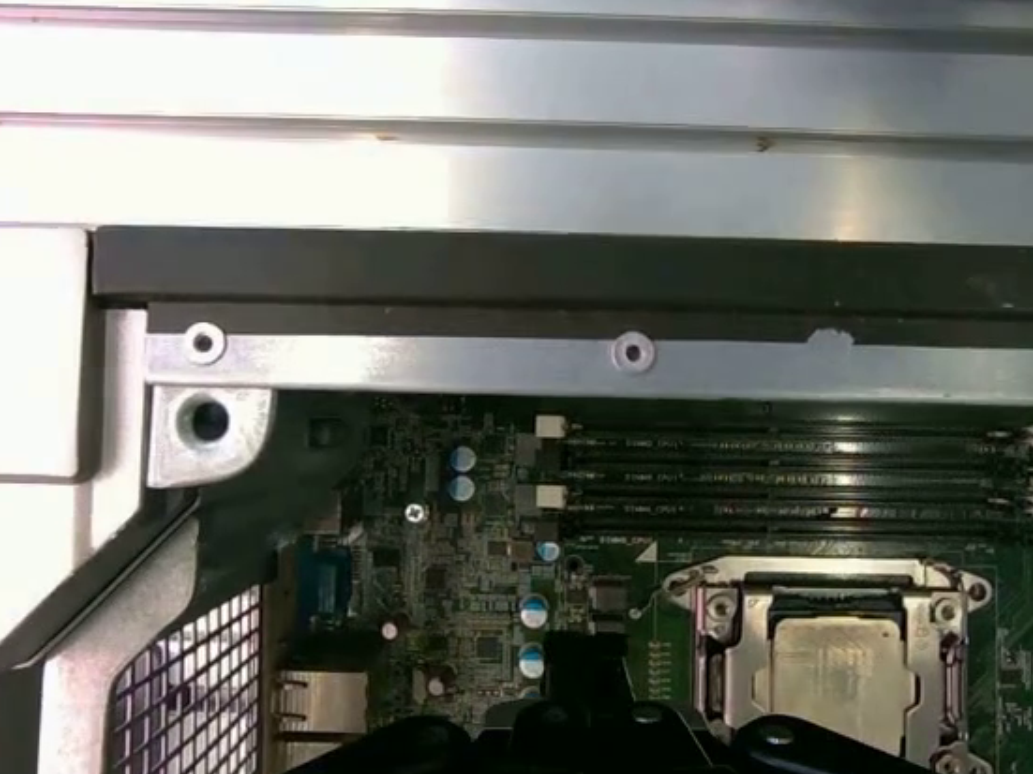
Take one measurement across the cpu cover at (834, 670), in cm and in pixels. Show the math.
Actual size ≈ 8.3 cm
Endpoints: (693, 667), (966, 673)
Apparent size = √((966 - 693)² + (673 - 667)²) = 273 px
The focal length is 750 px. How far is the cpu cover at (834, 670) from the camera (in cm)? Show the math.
Depth = focal length × actual size / apparent size = 750 × 8.3 / 273 = 22.8 cm
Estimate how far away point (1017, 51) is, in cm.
26.7
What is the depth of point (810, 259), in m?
0.09
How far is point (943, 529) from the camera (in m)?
0.23
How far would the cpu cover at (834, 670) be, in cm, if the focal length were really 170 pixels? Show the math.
Depth = focal length × actual size / apparent size = 170 × 8.3 / 273 = 5.2 cm
